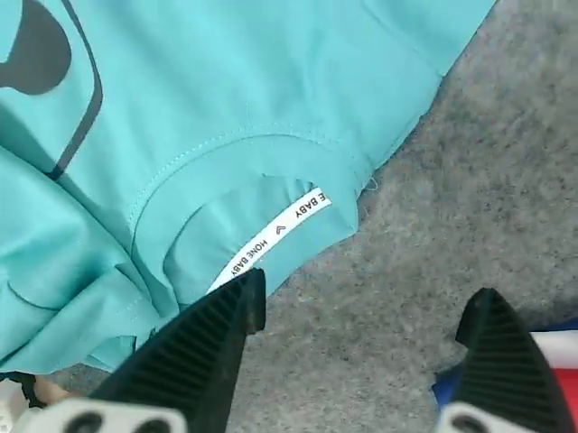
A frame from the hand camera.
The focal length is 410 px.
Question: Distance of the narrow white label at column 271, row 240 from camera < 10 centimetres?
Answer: Nope

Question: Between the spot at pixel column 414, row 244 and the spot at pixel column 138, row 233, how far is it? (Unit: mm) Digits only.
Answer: 138

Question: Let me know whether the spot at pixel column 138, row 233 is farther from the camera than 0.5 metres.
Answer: Nope

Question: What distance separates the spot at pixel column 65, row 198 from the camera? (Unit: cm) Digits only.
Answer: 19.2

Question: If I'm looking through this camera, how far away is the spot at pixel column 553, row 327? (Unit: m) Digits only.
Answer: 0.224

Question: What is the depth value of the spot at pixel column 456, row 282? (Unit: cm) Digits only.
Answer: 21.3

